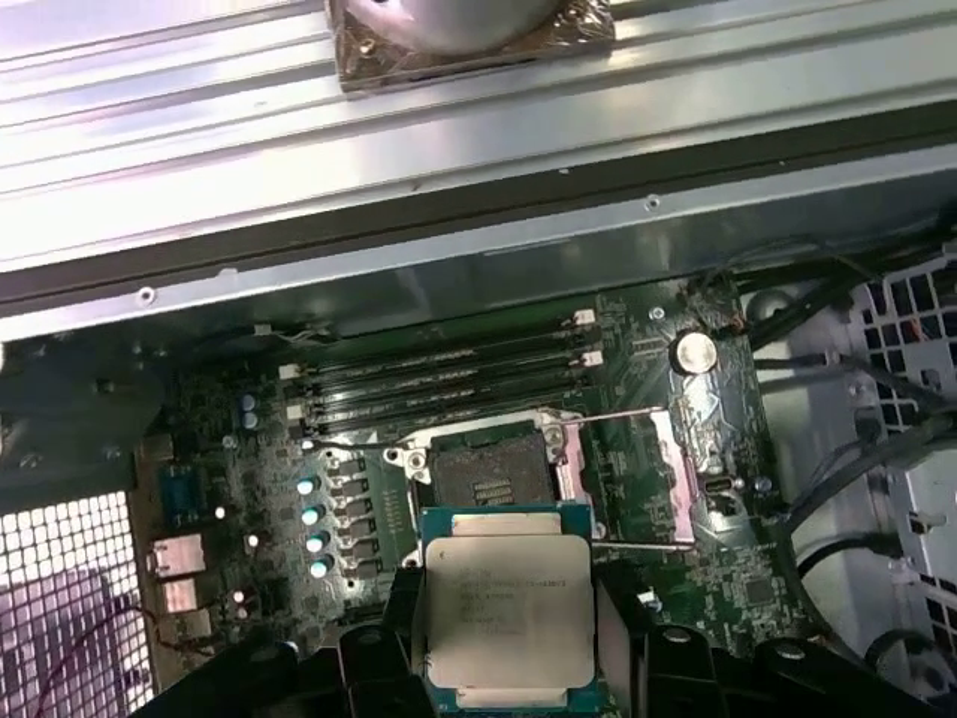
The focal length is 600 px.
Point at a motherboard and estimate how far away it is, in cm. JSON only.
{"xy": [613, 400], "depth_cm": 30.2}
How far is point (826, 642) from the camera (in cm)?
28.1
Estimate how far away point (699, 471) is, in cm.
29.9
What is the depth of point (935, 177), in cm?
16.4
